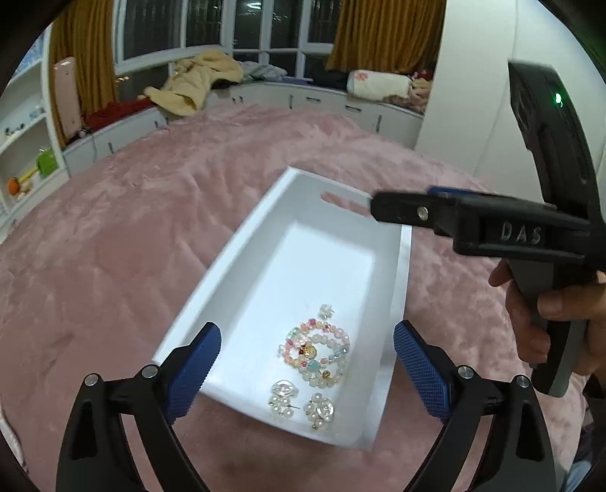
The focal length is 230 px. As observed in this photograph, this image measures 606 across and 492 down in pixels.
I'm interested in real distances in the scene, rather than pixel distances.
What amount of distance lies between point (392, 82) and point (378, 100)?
0.614ft

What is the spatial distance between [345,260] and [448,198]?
26.4 cm

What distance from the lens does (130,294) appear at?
0.26 meters

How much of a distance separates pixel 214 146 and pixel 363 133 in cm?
52.2

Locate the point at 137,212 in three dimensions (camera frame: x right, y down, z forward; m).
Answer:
(-0.322, -0.092, 0.354)

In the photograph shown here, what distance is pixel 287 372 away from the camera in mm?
244

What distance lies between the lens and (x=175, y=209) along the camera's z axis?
0.36 metres

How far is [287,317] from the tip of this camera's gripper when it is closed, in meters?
0.16

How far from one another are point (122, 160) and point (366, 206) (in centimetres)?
83.5

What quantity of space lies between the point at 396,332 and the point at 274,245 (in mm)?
246

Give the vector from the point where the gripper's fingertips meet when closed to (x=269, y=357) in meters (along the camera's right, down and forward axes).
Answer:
(-0.041, 0.078, 0.121)

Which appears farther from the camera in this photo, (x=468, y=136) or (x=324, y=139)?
(x=468, y=136)

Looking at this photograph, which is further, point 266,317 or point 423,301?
point 423,301

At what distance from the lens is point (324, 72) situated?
1474 mm

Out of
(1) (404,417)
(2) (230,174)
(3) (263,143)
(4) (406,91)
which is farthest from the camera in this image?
(4) (406,91)

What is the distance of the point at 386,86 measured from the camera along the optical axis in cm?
117.6

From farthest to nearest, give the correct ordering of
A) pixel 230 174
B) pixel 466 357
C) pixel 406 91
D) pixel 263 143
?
pixel 406 91 > pixel 263 143 > pixel 230 174 > pixel 466 357

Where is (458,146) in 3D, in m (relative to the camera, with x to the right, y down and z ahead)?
(0.833, -0.619, 0.948)

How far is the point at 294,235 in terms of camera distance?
36.9cm

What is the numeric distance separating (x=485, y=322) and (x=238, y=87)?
2.08 metres

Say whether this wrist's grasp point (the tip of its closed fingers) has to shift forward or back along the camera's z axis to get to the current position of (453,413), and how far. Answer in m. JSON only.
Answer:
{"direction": "back", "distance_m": 0.079}

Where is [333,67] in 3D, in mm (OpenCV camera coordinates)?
(272, -1838, 1640)

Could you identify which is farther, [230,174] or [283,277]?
[230,174]

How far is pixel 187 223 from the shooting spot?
1.137 feet

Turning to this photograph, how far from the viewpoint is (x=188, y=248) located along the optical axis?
1.050 ft

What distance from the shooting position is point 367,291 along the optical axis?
31.9 centimetres

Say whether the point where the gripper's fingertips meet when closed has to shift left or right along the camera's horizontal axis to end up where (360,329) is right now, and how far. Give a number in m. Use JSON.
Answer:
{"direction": "right", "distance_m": 0.070}
